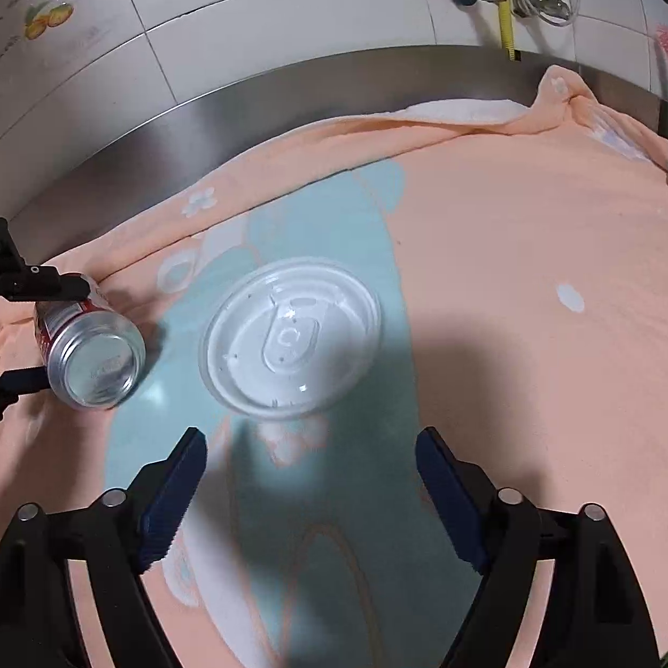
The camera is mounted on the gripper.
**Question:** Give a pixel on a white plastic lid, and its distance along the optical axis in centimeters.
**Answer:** x=291, y=335, 18.3cm

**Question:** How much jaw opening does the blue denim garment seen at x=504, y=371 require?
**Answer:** I can't find the blue denim garment in this picture.

